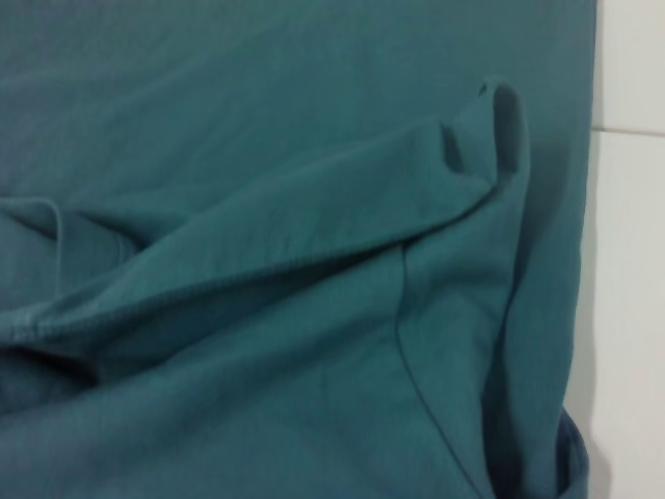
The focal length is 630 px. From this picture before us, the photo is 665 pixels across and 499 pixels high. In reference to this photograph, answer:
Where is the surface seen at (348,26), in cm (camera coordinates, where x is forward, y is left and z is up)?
(33.6, -0.5, 12.0)

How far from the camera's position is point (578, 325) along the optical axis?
227 mm

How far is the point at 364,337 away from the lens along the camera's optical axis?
0.228 meters

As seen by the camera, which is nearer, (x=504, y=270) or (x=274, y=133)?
(x=504, y=270)

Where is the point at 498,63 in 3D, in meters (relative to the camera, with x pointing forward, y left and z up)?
(0.308, -0.078, 0.092)

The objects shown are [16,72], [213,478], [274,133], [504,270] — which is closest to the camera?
[213,478]

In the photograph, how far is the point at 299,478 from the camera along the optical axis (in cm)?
20.0

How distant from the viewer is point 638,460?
0.199 m

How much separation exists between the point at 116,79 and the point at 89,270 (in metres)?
0.122

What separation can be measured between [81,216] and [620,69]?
0.255m

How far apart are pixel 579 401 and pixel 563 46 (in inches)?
7.16

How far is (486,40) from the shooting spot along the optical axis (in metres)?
0.319

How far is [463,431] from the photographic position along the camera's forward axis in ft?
0.669

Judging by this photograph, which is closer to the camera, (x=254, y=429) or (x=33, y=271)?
(x=254, y=429)

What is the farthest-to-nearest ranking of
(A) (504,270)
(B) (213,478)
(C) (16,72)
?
(C) (16,72)
(A) (504,270)
(B) (213,478)

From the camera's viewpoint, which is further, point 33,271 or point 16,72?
point 16,72

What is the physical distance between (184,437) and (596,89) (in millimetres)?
233

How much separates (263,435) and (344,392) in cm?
3.1

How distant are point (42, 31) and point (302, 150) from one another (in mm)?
186

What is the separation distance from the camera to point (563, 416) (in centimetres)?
20.8

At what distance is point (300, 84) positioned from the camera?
31.4 centimetres

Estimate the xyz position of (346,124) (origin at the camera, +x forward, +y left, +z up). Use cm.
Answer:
(29.5, -0.4, 6.0)

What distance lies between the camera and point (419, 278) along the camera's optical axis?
232 millimetres
